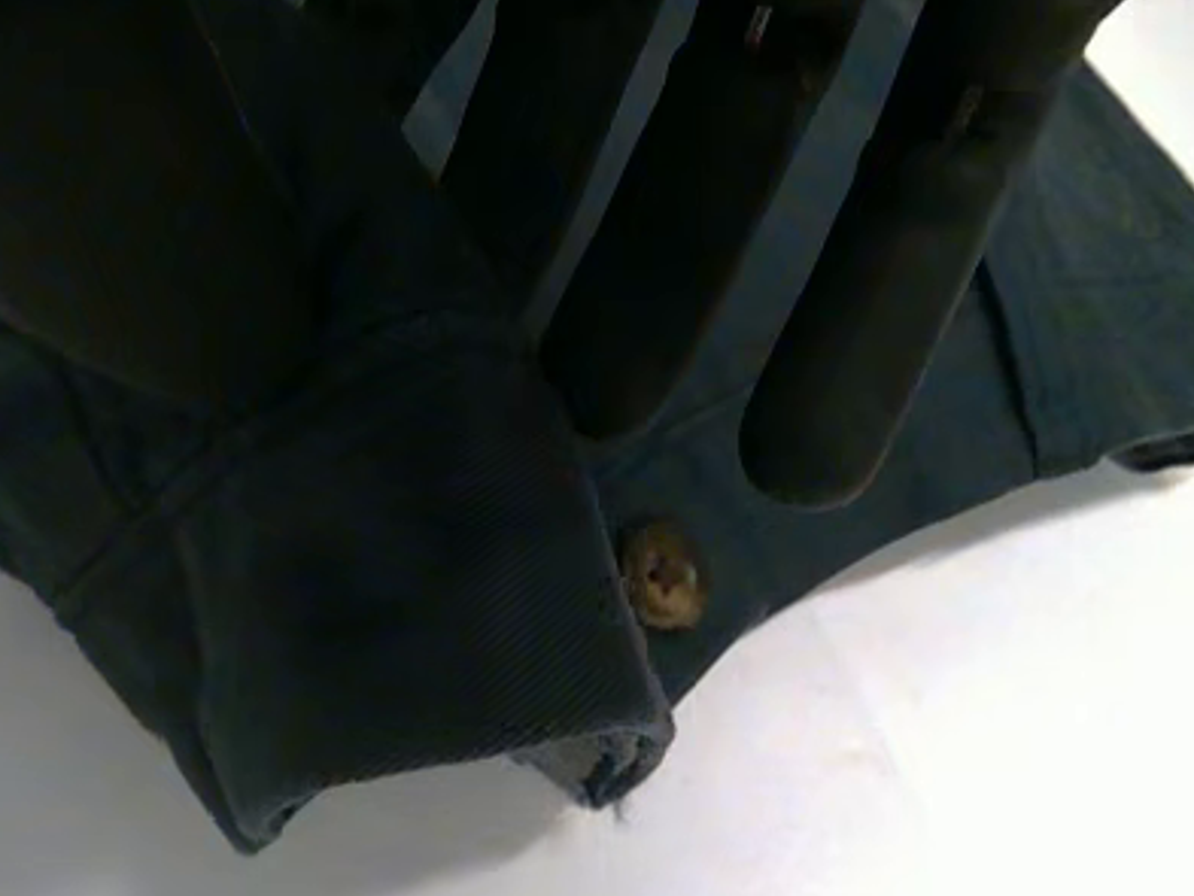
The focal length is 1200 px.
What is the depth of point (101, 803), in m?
0.157
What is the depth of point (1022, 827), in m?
0.248
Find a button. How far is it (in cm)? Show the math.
Pixel: (663, 575)
Edges: (645, 528), (679, 628)
Apparent size = √((679 − 645)² + (628 − 528)²) = 106 px
Physical size ≈ 2.0 cm
Distance from the camera = focal length × physical size / apparent size = 1200 × 2.0 / 106 = 22.6 cm
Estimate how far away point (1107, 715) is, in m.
0.280
